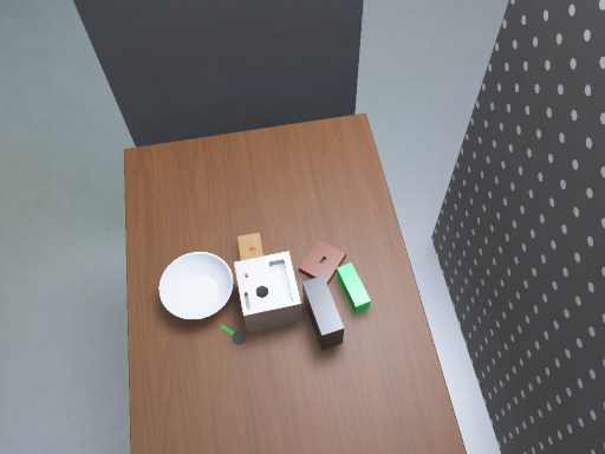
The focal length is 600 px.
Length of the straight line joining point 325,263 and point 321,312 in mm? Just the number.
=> 130
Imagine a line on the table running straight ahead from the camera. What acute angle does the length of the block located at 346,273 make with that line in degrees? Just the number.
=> 20
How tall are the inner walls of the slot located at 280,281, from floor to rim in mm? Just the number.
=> 16
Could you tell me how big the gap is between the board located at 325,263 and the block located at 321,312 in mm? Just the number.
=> 13
